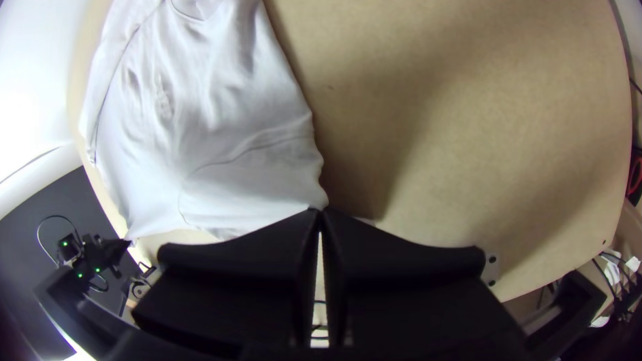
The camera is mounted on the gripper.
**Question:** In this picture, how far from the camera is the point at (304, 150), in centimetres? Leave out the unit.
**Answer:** 16.3

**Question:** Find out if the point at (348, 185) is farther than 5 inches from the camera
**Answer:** yes

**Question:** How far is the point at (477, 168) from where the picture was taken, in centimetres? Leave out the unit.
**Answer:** 14.1

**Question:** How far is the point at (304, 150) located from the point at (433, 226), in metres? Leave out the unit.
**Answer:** 0.121

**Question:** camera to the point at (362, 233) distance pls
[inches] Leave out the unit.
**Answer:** 2.7

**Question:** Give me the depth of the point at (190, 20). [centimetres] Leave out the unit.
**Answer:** 14.2

